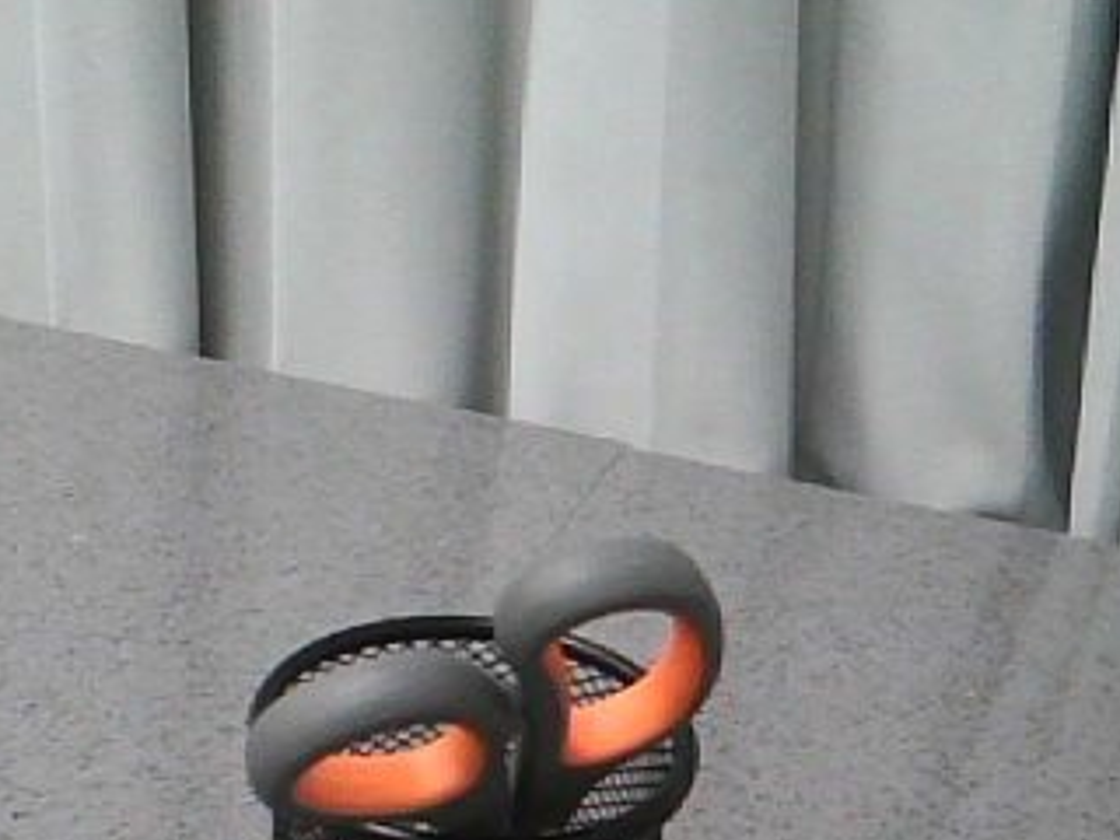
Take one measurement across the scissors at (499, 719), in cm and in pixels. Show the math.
Physical size ≈ 7.9 cm
Opposite edges: (311, 815), (720, 607)
Size in the image = √((720 − 311)² + (815 − 607)²) = 459 px
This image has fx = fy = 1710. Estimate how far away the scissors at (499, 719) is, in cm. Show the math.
Distance = focal length × physical size ÷ size in the image = 1710 × 7.9 ÷ 459 = 29.4 cm
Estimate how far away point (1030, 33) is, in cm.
66.1
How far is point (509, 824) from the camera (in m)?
0.308
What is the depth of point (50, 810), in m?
0.458
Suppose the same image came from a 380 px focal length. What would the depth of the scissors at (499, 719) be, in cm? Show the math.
Distance = focal length × physical size ÷ size in the image = 380 × 7.9 ÷ 459 = 6.5 cm
